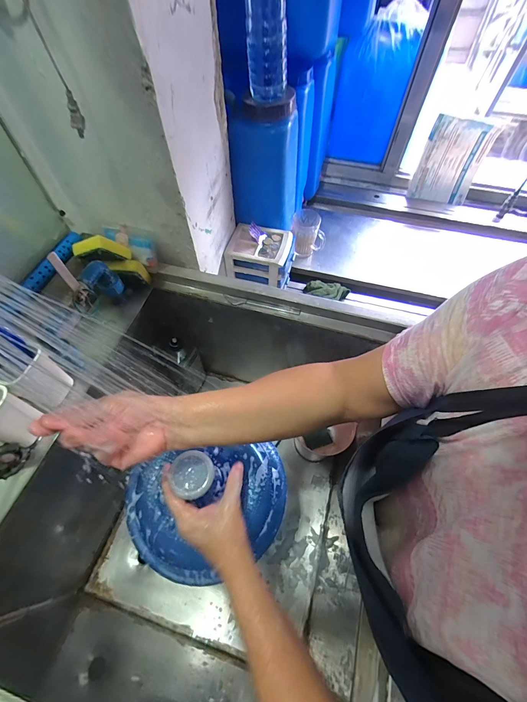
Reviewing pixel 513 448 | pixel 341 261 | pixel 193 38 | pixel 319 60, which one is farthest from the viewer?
pixel 341 261

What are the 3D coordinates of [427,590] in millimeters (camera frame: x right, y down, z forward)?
(114, 166, 208)

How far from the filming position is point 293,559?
728 millimetres

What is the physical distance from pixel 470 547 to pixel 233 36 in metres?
0.860

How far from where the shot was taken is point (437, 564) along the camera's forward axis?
8.24 inches

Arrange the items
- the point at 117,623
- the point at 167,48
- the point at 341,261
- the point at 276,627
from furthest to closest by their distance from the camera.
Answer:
the point at 341,261
the point at 117,623
the point at 167,48
the point at 276,627

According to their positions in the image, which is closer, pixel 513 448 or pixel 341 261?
pixel 513 448

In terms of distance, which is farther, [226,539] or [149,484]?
[149,484]

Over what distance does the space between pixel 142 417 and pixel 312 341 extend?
0.441 m

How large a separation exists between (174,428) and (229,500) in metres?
0.134

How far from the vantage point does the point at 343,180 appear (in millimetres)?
1246

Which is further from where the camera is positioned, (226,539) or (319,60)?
(319,60)

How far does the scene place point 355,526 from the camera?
261 mm

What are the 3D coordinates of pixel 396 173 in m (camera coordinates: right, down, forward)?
(0.554, -0.737, 1.246)

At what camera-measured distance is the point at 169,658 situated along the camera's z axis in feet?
2.093

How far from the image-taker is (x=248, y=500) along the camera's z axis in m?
0.448

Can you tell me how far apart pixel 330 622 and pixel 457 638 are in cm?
66.3

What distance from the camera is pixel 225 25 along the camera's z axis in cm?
58.0

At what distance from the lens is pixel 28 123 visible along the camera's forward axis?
1.597 feet

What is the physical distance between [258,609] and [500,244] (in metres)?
1.445

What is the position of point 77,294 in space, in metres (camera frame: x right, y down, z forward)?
(-0.315, -0.096, 0.507)

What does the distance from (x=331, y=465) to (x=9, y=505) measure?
0.692m

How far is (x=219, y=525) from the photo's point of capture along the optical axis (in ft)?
1.186
